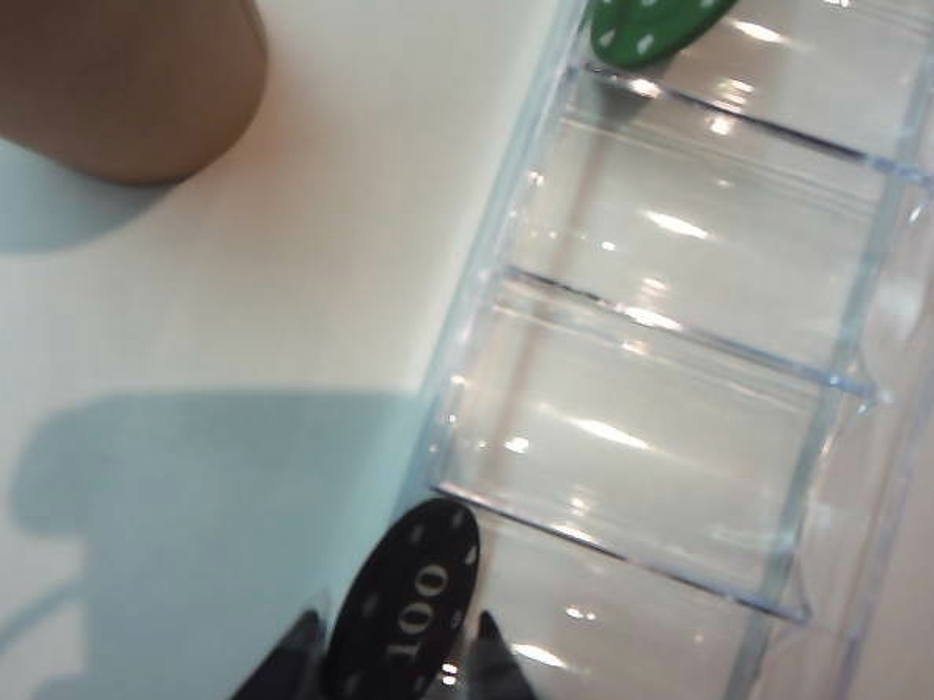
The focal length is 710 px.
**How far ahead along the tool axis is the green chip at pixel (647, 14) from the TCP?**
Roughly 0.076 metres.

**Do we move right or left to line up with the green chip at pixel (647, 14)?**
Right.

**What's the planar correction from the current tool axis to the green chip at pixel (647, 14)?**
Right 0.041 metres; up 0.070 metres.

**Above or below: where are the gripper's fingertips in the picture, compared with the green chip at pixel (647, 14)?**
Below.

